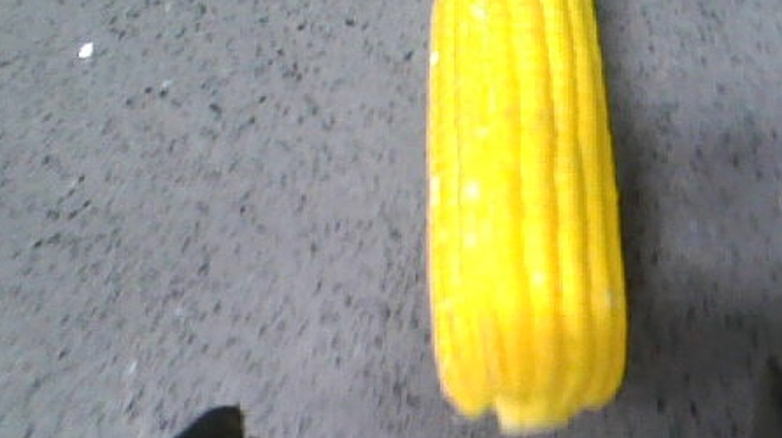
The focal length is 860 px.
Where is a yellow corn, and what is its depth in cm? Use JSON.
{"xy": [521, 204], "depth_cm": 21.7}
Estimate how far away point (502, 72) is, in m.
0.225
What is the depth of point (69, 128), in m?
0.273
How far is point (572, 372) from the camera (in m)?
0.211
